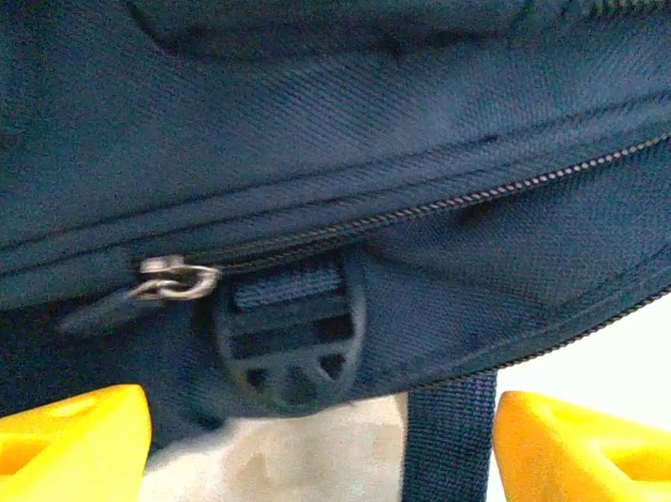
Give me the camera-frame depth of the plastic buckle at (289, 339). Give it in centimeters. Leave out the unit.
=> 10.2
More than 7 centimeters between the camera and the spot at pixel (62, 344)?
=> Yes.
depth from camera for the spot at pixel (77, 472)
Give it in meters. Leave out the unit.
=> 0.069
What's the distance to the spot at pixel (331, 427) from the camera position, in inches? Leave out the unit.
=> 5.8
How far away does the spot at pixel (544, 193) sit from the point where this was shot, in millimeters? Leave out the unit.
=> 94
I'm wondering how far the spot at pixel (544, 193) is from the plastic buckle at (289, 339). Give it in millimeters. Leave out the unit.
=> 58
